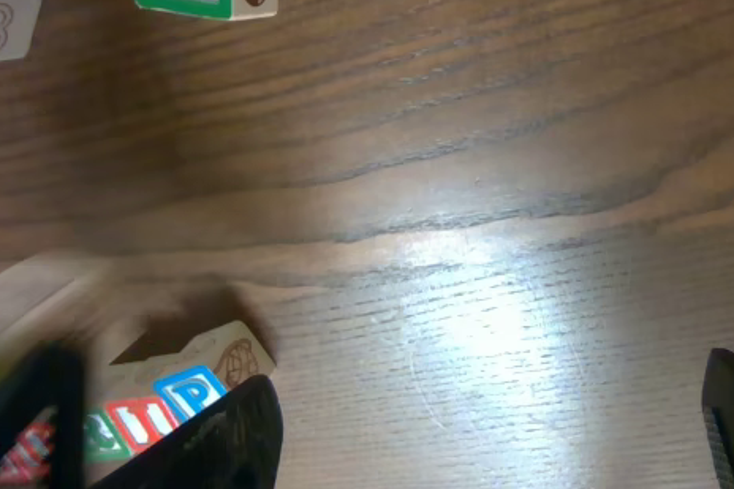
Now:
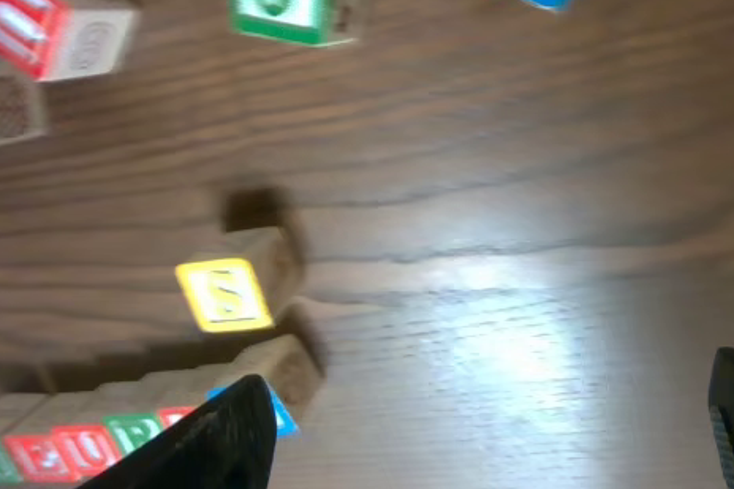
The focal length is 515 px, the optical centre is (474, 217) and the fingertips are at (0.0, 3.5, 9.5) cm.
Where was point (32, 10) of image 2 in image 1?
out of view
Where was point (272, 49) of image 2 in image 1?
[193, 27]
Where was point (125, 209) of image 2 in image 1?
[59, 200]
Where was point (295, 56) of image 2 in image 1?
[216, 33]
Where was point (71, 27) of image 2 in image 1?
out of view
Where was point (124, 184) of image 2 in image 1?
[53, 175]
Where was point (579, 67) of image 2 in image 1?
[505, 32]
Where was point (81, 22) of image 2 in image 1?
out of view
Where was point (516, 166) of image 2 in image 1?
[452, 139]
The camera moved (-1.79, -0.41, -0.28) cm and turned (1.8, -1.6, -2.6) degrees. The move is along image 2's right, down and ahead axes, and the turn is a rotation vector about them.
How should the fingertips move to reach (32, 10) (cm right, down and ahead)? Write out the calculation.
In image 1: out of view, so can't triangulate
Estimated depth ≈ 16.2 cm
Right of the camera ≈ -14.1 cm
Down from the camera ≈ -6.6 cm
Offset = (right, down, depth) − fingertips = (-14.1, -6.6, 16.2) − (0.0, 3.5, 9.5) = (-14.1, -10.1, 6.7) cm
Would the fingertips close on that exact spot? no
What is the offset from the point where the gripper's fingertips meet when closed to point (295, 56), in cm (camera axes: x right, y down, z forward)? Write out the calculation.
In image 1: (216, 33)
Lens distortion: small
Without the rotation = (216, 33) rotated by (-1.8, 1.6, 2.6) degrees = (244, 42)
Disparity in x = 244 − 295 = -51 px
Pixels from centre = 244 − 474 = -230 px
Depth = (focal length × move right − pixels from centre × move ahead) / disparity = (515 × (-1.79) − (-230) × (-0.28)) / (-51) = (-921.85 − 64.4) / (-51) = -986.25 / (-51) = 19.3 cm
Right of the camera = (x − centre x) × depth / focal length = (295 − 474) × 19.3 / 515 = -6.7 cm
Down from the camera = (y − centre y) × depth / focal length = (56 − 217) × 19.3 / 515 = -6.0 cm
Offset = (right, down, depth) − fingertips = (-6.7, -6.0, 19.3) − (0.0, 3.5, 9.5) = (-6.7, -9.5, 9.8) cm
Would the fingertips close on that exact spot? no
